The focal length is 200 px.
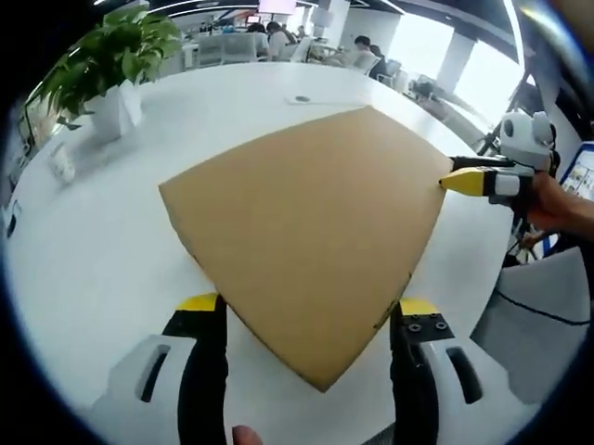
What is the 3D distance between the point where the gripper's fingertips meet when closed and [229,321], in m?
0.080

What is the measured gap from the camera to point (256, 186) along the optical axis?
121 millimetres

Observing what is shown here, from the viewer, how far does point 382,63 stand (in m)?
2.282

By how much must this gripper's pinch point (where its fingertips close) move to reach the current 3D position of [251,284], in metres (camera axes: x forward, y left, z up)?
(-0.039, 0.023, 0.018)

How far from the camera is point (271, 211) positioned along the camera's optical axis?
4.37 inches

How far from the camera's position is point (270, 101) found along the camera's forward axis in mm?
417

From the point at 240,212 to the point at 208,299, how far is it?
54mm

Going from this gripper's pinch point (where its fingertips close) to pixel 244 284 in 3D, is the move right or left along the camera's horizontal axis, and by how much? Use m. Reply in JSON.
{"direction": "left", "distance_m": 0.026}

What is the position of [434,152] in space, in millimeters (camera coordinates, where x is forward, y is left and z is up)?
(211, -171, 84)

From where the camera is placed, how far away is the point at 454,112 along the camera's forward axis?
155.9 cm

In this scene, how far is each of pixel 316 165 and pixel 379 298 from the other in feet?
0.326

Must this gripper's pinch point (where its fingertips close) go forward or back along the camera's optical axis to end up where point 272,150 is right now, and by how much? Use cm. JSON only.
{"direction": "forward", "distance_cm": 2.1}

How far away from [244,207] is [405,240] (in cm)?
10.1

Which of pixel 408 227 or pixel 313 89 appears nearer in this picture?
pixel 408 227

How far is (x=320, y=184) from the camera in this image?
0.130 meters

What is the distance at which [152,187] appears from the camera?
212mm

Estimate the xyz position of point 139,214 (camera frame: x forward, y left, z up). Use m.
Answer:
(0.185, 0.211, 0.001)

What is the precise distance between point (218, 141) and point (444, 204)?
41.4 cm

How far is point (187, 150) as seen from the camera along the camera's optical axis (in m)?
0.266

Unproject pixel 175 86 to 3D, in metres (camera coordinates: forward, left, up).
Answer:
(0.467, 0.456, 0.453)

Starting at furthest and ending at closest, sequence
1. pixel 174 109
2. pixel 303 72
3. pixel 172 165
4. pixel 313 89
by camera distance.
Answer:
pixel 303 72, pixel 313 89, pixel 174 109, pixel 172 165

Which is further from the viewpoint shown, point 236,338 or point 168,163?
point 168,163

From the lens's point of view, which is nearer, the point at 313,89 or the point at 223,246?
the point at 223,246

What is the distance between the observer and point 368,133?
0.197 metres

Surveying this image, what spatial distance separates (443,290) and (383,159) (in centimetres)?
18.5

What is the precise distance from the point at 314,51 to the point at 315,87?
335.6 cm

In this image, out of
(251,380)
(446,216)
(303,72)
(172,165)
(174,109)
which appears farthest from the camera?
(303,72)
